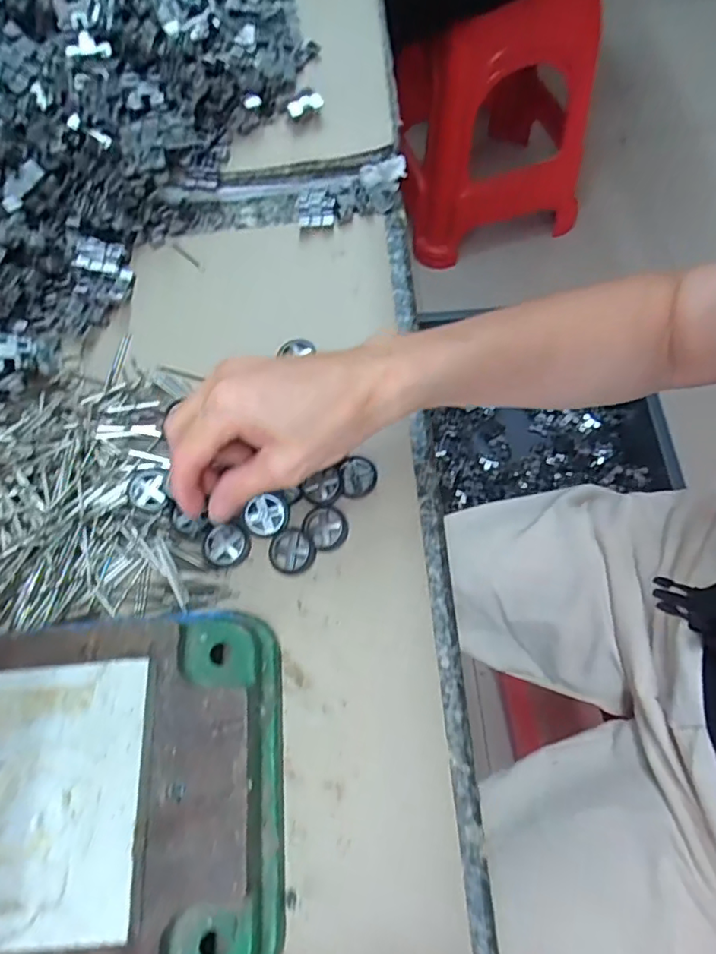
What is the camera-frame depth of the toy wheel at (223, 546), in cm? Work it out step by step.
Opposite edges: (201, 546), (251, 546)
Physical size across the line of sight ≈ 2.9 cm
Apparent size = 251 − 201 = 50 px
Focal length ≈ 570 px
Distance from the camera = focal length × physical size / apparent size = 570 × 2.9 / 50 = 33.1 cm
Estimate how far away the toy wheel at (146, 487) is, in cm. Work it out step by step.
Opposite edges: (149, 467), (149, 513)
Physical size across the line of sight ≈ 2.8 cm
Apparent size = 513 − 467 = 46 px
Distance from the camera = focal length × physical size / apparent size = 570 × 2.8 / 46 = 34.7 cm
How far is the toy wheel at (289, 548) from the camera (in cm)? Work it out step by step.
Opposite edges: (292, 527), (292, 575)
Physical size across the line of sight ≈ 2.8 cm
Apparent size = 575 − 527 = 48 px
Distance from the camera = focal length × physical size / apparent size = 570 × 2.8 / 48 = 33.2 cm
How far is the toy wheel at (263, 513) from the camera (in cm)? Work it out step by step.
Opposite edges: (242, 516), (289, 516)
Physical size across the line of sight ≈ 2.8 cm
Apparent size = 289 − 242 = 47 px
Distance from the camera = focal length × physical size / apparent size = 570 × 2.8 / 47 = 34.0 cm
